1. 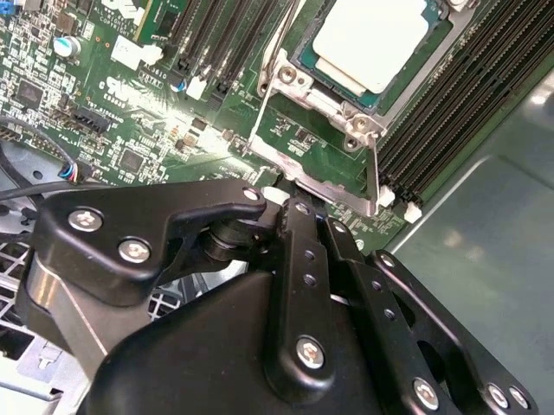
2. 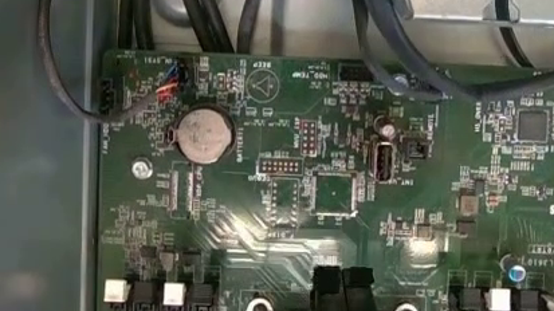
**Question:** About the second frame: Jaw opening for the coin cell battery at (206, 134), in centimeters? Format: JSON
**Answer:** {"value_cm": 2.2}

